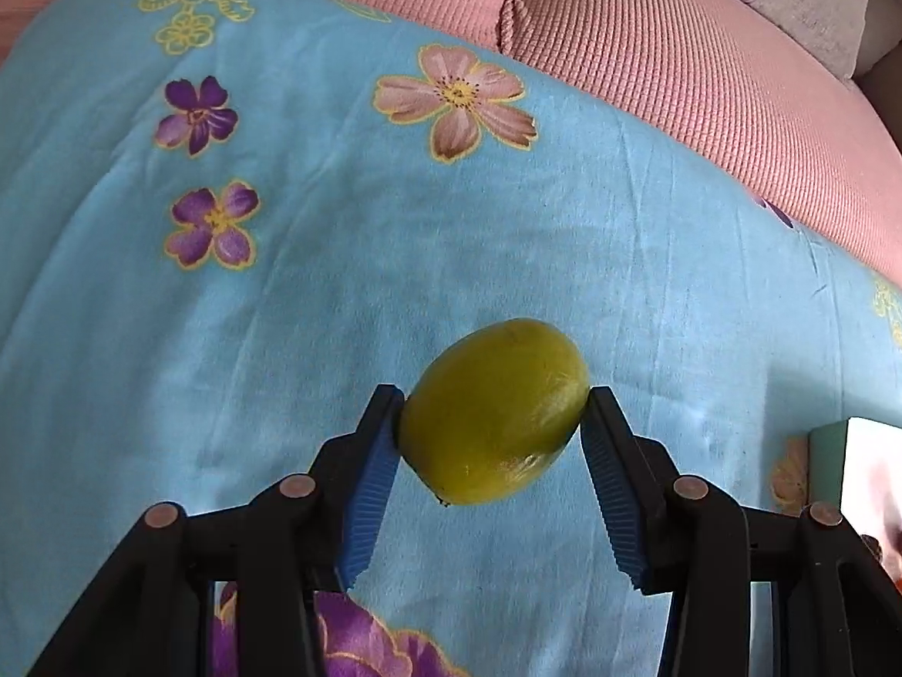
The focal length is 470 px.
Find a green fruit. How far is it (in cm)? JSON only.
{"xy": [489, 415], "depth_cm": 9.8}
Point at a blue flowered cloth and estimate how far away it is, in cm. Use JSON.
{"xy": [211, 210], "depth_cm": 16.9}
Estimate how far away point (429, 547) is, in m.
0.150
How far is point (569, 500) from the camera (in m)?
0.176
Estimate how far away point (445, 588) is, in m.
0.144
